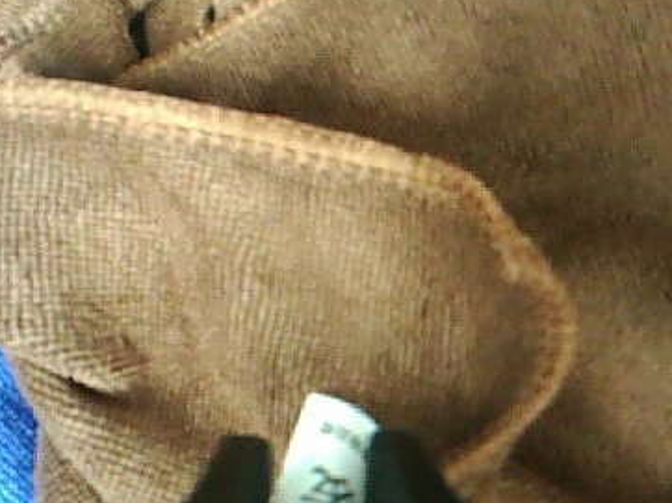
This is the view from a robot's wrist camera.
1. Estimate the distance from the camera to the brown towel at 555,190.
A: 151 mm
B: 62 mm
C: 236 mm
D: 97 mm
A
2. The spot at pixel 36,255 is how far from the camera?
A: 131 mm
B: 73 mm
A
3. I'm wondering how far the brown towel at 555,190 is from the spot at pixel 368,36.
A: 6 mm
B: 22 mm
C: 41 mm
D: 12 mm
C
4. 70 mm: is the spot at pixel 43,301 farther than that from the camera?
A: Yes
B: No
A
